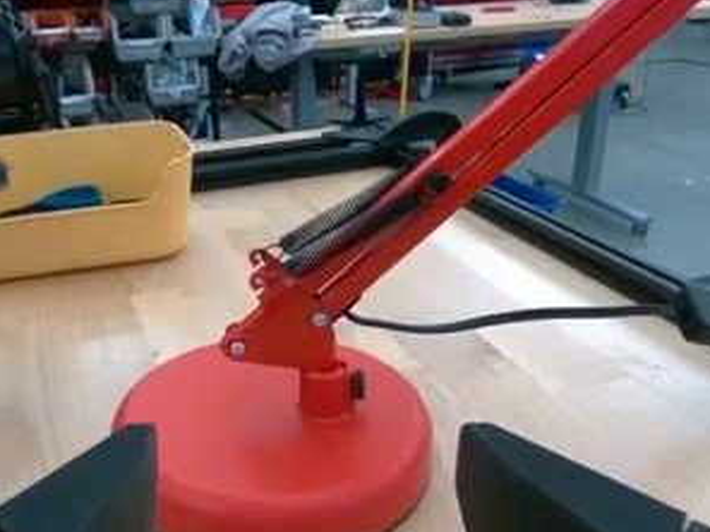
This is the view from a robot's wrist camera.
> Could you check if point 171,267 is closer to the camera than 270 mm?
No
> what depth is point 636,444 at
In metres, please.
Approximately 0.379 m
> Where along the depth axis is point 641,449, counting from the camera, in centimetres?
Approximately 37.5 cm
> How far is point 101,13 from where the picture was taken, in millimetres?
Approximately 2067 mm
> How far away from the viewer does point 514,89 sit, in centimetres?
Approximately 26.9 cm
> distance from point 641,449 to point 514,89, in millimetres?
Approximately 193 mm
